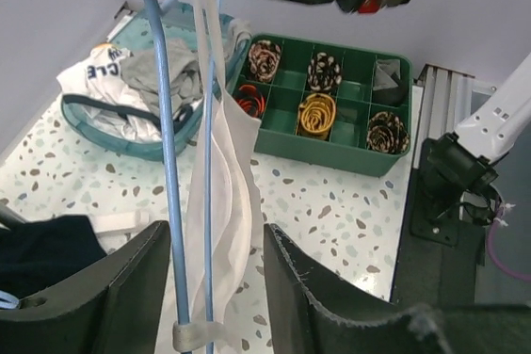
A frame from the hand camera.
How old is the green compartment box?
Can't tell its age from the photo.
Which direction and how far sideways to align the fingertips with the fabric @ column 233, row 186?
Right: 0.007 metres
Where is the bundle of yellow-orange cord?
It's in one of the compartments of the green organizer box.
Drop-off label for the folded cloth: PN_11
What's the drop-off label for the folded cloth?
The drop-off label is PN_11.
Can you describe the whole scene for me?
A dark two-fingered gripper is in the foreground, with light blue rods and a strip of pale cloth hanging near it. Behind it, on a speckled surface, there's a blue-rimmed container of crumpled cloth and a green divided box holding coiled cords and patterned bundles. Robot-like hardware with a white arm and black parts is on the right.
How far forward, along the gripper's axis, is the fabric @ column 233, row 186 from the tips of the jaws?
About 0.103 metres
